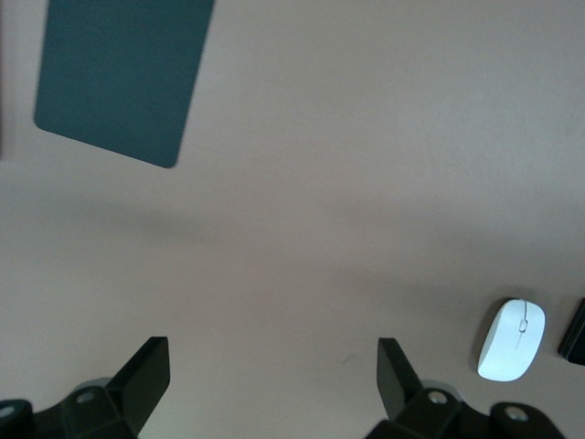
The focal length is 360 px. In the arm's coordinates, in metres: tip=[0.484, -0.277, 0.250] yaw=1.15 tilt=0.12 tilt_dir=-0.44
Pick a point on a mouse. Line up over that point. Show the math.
Mouse: pixel (512, 340)
Where the gripper would land: (286, 231)
Error right in the image ≈ 0.266 m
Error up in the image ≈ -0.134 m
Image right, in the arm's axes = (cos(yaw), sin(yaw)) = (cos(1.15), sin(1.15)) = (0.408, 0.913)
Image up, in the arm's axes = (-sin(yaw), cos(yaw)) = (-0.913, 0.408)
Move = error right × image right + error up × image up = 0.266 × (0.408, 0.913) + (-0.134) × (-0.913, 0.408) = (0.231, 0.188) m
Target = tip + move = (0.484, -0.277) + (0.231, 0.188) = (0.715, -0.089) m
Distance to move = √(0.231² + 0.188²) = 0.298 m
Lined up already (within 0.02 m)? 0.298 ≥ 0.02, so no
